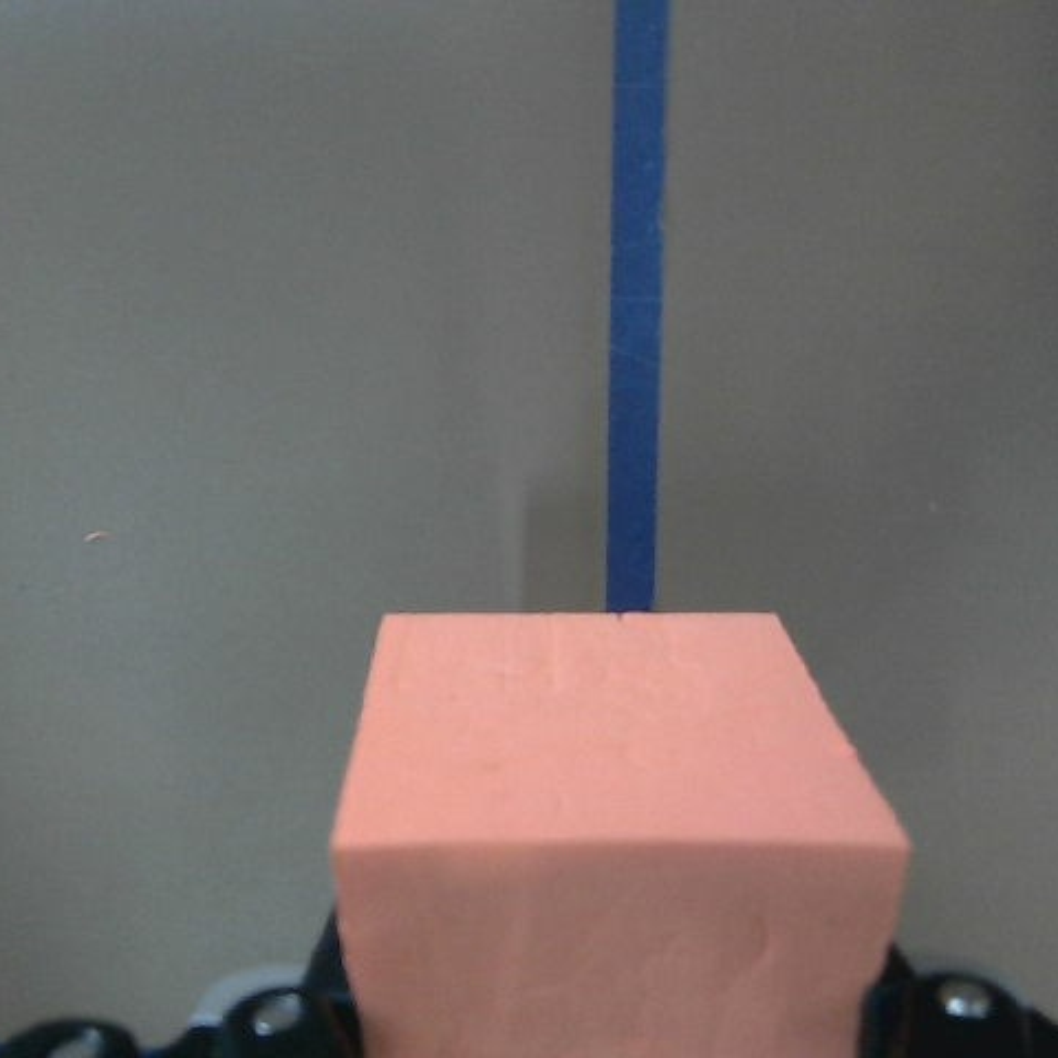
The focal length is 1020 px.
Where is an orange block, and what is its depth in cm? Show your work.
Pixel: (620, 843)
Endpoints: (333, 836), (904, 836)
Size in pixels = 904 - 333 = 571 px
Actual size: about 6.0 cm
Distance from the camera = focal length * actual size / size in pixels = 1020 * 6.0 / 571 = 10.7 cm
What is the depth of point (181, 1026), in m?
0.103
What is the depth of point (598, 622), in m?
0.155
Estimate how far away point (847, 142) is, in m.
0.186
